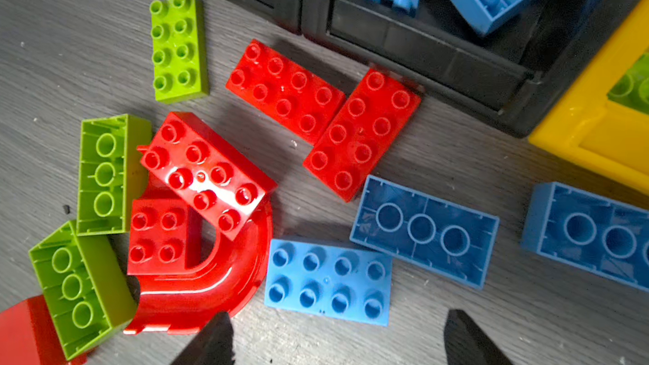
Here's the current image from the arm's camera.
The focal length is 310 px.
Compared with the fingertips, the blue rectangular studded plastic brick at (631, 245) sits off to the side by 12.6cm to the right.
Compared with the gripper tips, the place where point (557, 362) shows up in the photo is lower.
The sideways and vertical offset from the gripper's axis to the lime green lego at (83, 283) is 14.7cm to the left and 5.6cm down.
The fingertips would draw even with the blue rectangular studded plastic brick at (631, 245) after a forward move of 3.8cm.
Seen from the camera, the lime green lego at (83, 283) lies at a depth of 17.6cm.
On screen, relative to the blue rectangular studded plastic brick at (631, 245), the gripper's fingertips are lower.
